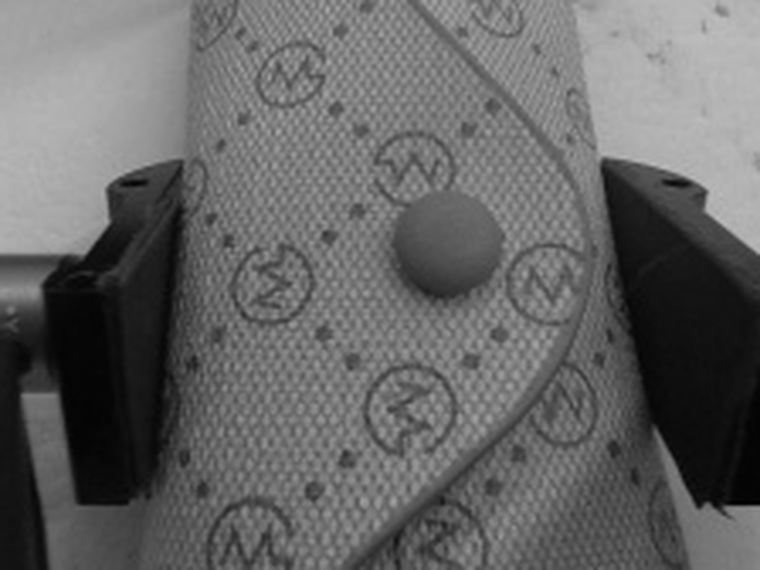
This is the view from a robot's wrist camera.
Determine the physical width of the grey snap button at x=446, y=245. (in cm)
~1.1cm.
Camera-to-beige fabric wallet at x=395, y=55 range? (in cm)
~8.8cm.
